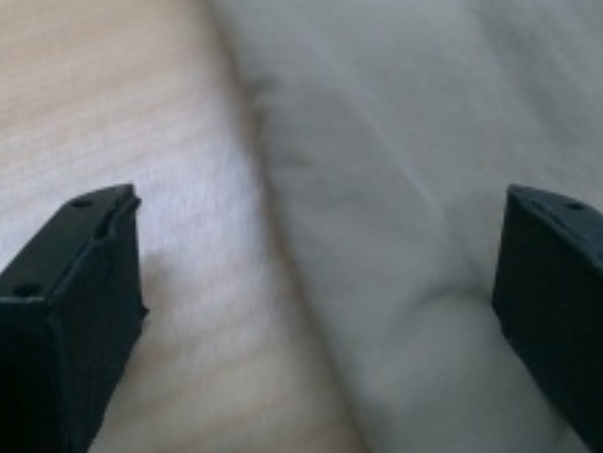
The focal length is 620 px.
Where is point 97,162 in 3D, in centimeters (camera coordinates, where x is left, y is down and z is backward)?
(3.9, -1.2, -11.5)

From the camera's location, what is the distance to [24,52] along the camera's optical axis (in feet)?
0.40

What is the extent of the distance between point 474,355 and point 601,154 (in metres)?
0.04

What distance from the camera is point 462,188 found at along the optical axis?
0.335 feet

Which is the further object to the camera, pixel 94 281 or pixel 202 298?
pixel 202 298

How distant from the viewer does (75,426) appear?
69 mm

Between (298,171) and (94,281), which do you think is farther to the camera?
(298,171)

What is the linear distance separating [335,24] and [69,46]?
0.183 feet

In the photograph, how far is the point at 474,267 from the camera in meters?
0.10

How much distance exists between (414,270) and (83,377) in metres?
0.05

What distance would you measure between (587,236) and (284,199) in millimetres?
46

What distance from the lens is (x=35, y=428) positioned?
6.7cm

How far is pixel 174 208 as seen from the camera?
0.11m

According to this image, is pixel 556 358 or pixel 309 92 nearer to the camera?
pixel 556 358

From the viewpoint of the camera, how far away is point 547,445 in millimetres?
88

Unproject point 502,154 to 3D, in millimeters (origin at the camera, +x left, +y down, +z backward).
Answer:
(-33, -12, -105)

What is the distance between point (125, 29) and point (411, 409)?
0.306ft

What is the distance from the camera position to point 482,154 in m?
0.10

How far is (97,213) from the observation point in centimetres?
8.1

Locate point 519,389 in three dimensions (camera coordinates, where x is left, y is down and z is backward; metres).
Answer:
(-0.031, 0.023, -0.090)
